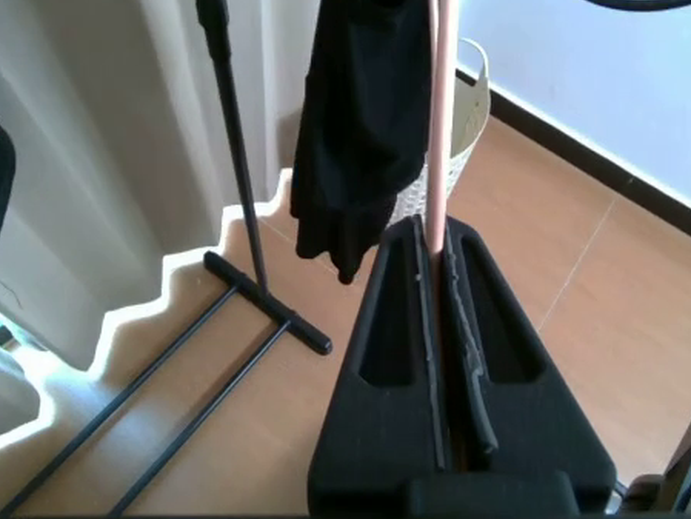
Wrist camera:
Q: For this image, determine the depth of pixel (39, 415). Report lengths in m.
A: 1.080 metres
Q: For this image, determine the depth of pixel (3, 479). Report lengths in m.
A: 1.037 metres
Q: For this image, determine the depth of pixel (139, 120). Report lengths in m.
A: 0.873 metres
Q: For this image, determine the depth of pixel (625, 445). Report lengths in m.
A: 1.105 metres
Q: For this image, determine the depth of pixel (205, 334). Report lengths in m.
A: 1.204 metres
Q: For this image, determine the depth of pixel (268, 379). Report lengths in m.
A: 1.156 metres
